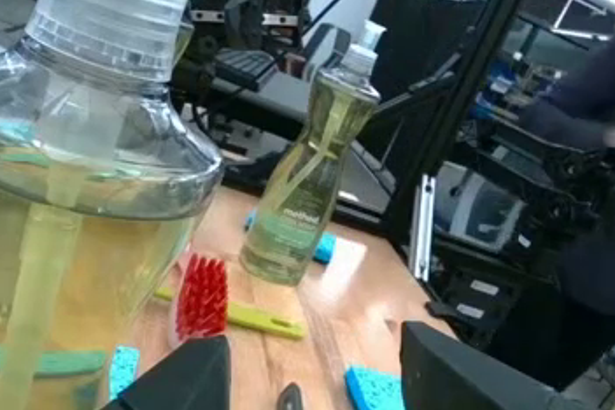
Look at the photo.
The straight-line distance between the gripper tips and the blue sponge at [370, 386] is 32 cm.
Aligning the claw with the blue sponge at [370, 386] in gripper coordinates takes 7 cm to the right and 18 cm down.
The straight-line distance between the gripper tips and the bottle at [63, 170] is 5 cm.
